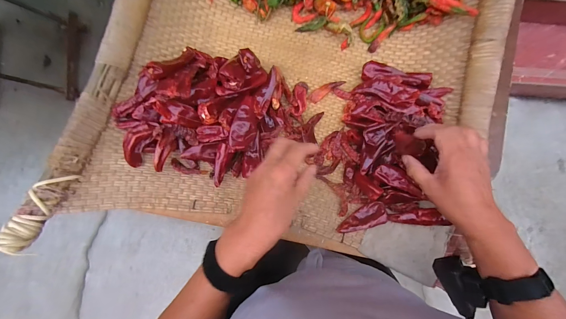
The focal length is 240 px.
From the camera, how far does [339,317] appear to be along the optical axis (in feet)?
0.68

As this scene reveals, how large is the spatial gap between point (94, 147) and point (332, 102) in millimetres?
397

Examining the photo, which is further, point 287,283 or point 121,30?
point 121,30

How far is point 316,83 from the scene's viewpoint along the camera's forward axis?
0.45 m

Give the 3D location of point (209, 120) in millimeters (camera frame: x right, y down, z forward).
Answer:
(-109, -57, 357)

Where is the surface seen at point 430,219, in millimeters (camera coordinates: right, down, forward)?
(230, 94, 376)

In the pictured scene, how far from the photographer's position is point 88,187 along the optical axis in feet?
1.16

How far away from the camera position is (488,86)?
0.37m

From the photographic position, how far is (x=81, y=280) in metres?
1.06

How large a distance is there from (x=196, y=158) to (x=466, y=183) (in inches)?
14.67

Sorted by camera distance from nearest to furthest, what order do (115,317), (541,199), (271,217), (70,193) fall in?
(271,217) → (70,193) → (115,317) → (541,199)

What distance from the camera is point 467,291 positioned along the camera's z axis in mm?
292

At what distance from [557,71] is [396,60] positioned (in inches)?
51.50

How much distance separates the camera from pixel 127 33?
36.9 cm

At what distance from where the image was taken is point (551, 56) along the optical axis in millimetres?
1140

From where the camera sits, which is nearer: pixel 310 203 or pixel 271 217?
pixel 271 217

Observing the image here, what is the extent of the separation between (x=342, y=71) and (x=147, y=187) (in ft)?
1.29

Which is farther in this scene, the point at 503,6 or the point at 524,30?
the point at 524,30

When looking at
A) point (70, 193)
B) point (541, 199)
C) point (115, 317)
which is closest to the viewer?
point (70, 193)

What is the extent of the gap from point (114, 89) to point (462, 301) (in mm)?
567

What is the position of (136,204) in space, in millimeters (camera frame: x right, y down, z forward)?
(-218, 67, 359)

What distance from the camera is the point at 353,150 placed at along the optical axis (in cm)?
42.3

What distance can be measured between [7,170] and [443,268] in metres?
1.64
